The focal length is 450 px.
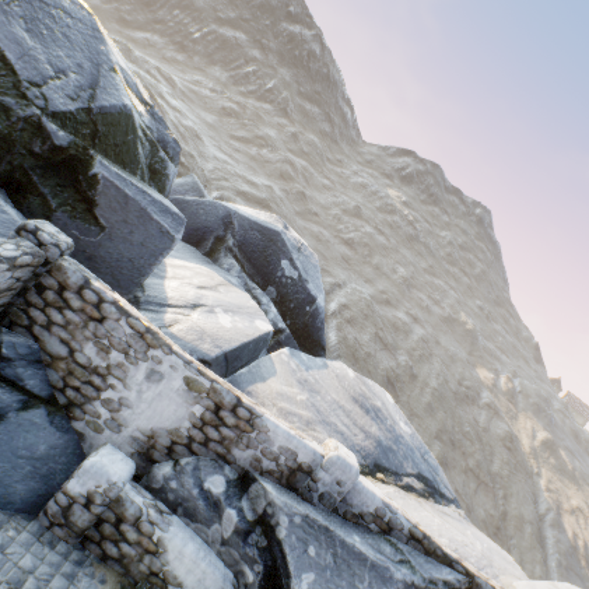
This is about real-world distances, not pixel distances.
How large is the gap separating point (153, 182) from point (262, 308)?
5.29 meters

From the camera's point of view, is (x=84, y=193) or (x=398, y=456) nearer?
(x=84, y=193)

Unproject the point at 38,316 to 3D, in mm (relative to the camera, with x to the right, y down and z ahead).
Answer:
(-4080, 311, 7630)

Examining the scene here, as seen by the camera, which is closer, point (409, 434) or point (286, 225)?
point (409, 434)

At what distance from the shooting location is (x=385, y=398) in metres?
17.0

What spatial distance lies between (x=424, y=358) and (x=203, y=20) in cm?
6291

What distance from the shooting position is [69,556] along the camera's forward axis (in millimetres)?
7268

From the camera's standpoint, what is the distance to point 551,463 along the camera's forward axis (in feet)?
168

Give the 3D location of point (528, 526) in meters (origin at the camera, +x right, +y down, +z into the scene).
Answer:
(19.75, 19.31, 37.95)

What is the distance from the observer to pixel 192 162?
33.6 metres

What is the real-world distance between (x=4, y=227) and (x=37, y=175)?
1.34 metres

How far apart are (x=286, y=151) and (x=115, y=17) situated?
96.1ft

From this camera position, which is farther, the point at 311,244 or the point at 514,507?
the point at 311,244

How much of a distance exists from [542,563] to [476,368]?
83.1 feet

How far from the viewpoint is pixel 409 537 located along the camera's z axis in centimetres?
872

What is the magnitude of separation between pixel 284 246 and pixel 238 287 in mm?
3386

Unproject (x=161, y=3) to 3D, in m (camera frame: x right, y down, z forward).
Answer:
(-19.98, -44.28, 65.98)

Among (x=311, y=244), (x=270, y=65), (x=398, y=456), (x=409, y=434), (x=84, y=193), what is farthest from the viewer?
(x=270, y=65)

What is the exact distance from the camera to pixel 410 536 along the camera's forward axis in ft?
28.6

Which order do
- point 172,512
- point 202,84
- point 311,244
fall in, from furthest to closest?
1. point 202,84
2. point 311,244
3. point 172,512

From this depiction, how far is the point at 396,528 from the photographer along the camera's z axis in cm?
867

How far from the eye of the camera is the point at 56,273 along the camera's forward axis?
751 cm

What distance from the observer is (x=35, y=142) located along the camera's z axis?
28.7ft
